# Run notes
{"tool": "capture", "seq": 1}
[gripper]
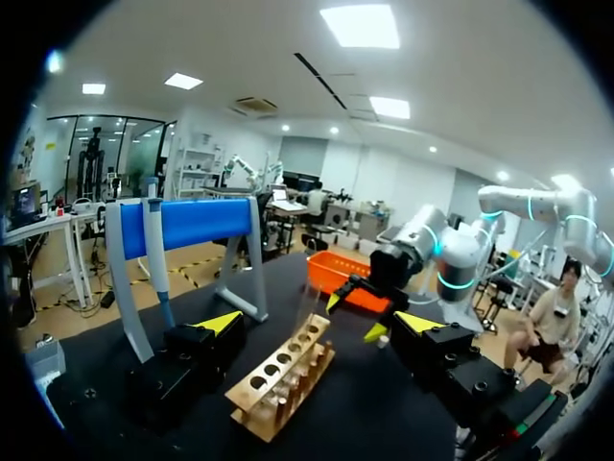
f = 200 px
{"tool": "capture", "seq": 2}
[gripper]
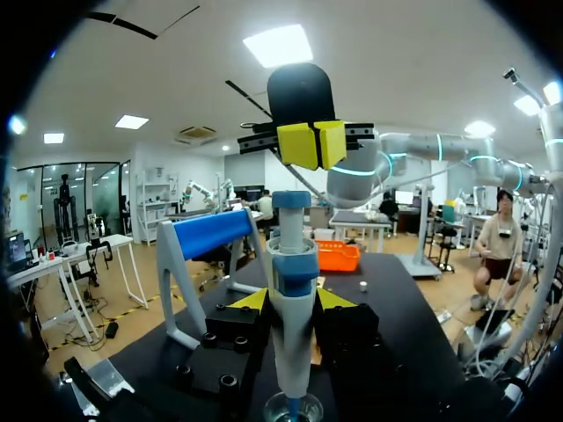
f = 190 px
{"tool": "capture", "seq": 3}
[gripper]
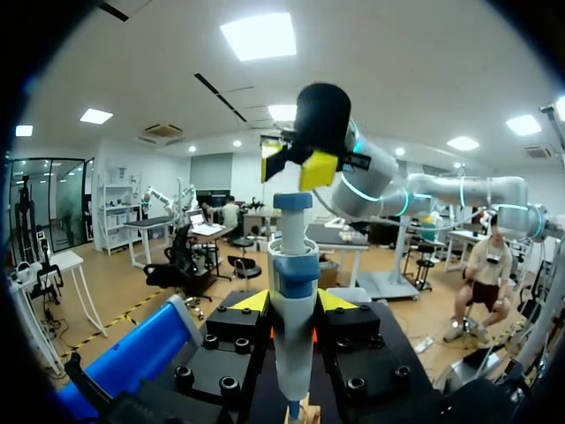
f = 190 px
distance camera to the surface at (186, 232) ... 157 centimetres
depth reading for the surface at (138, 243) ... 350 centimetres
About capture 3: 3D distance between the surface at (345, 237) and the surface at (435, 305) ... 157 centimetres
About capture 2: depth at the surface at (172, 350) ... 27 centimetres
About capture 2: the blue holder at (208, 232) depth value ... 35 centimetres
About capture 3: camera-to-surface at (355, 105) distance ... 235 centimetres
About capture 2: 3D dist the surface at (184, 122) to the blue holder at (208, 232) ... 384 centimetres
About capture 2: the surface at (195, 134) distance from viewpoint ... 370 centimetres
